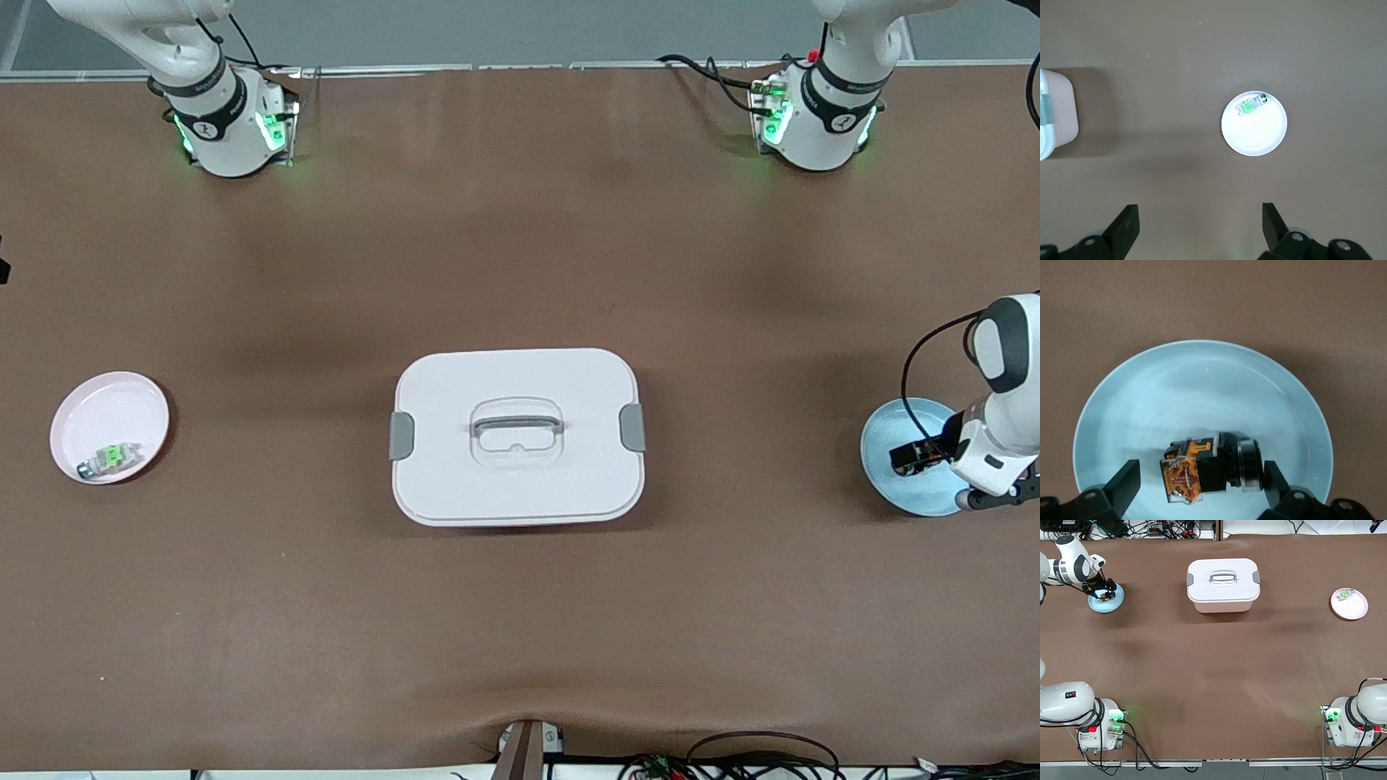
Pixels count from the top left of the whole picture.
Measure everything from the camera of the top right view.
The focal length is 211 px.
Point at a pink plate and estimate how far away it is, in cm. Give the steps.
Location: (1254, 123)
Endpoints: (1221, 123), (1286, 123)
Span in pixels = 1286 - 1221 = 65 px
True span: about 18.5 cm
Distance from the camera = focal length * true span / span in pixels = 211 * 18.5 / 65 = 60.1 cm
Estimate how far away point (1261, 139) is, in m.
0.609
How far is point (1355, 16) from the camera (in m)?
0.561
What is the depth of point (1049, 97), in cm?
46.0
